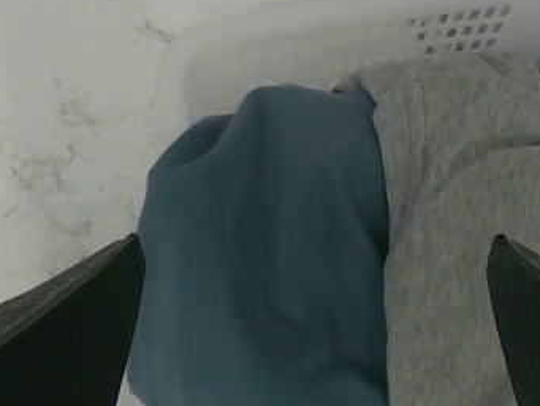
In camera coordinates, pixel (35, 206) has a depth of 39.5 centimetres.
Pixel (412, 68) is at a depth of 28.3 centimetres.
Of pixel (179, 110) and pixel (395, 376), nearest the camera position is pixel (395, 376).
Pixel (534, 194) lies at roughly 26.1 centimetres from the camera.
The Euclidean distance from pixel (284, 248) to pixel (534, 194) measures 11.3 centimetres.
